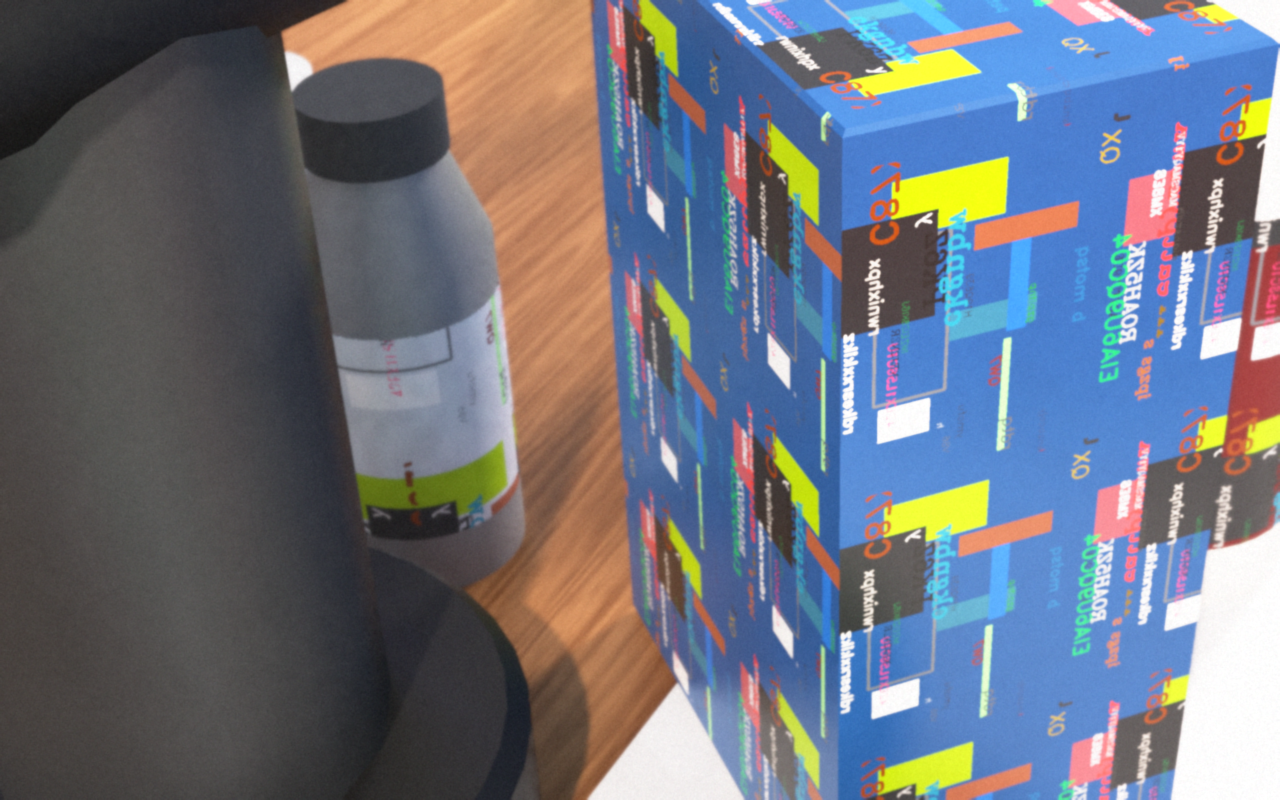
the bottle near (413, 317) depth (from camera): 38.1 centimeters
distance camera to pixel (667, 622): 38.6 centimeters
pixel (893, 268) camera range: 25.5 centimeters
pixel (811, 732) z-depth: 31.2 centimeters
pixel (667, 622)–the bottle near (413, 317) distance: 8.0 centimeters
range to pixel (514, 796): 32.5 centimeters
